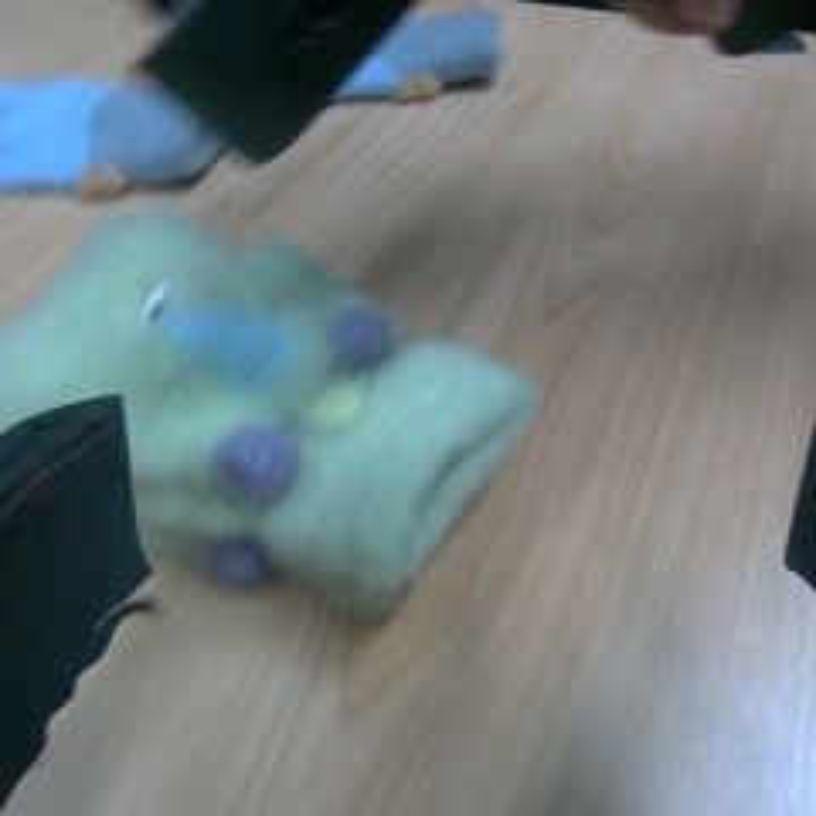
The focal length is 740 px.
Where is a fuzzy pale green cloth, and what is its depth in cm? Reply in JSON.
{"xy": [328, 433], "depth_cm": 15.6}
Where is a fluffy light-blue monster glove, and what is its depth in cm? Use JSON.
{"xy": [86, 137], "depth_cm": 29.1}
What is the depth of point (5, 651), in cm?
6.7
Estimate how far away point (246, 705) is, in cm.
14.5
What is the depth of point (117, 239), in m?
0.170
